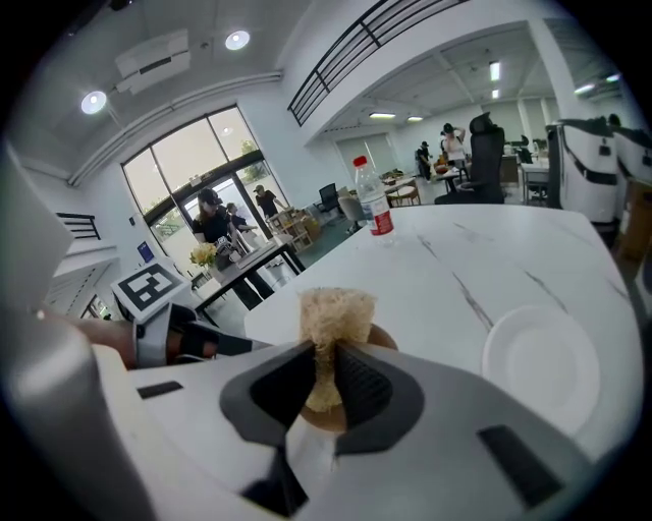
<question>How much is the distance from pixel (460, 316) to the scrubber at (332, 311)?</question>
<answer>Roughly 7.3 in.</answer>
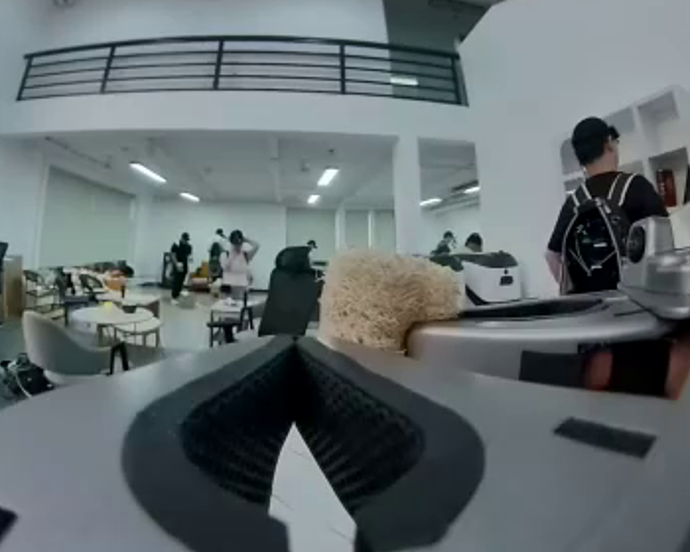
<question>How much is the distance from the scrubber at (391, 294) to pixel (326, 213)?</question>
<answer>Roughly 254.6 in.</answer>
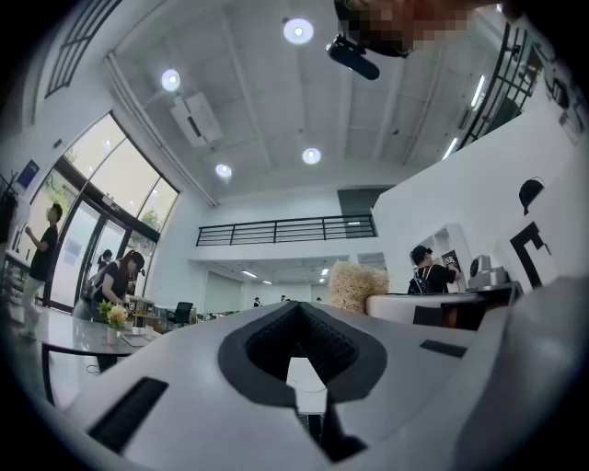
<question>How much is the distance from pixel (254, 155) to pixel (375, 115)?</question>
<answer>Roughly 175.4 in.</answer>
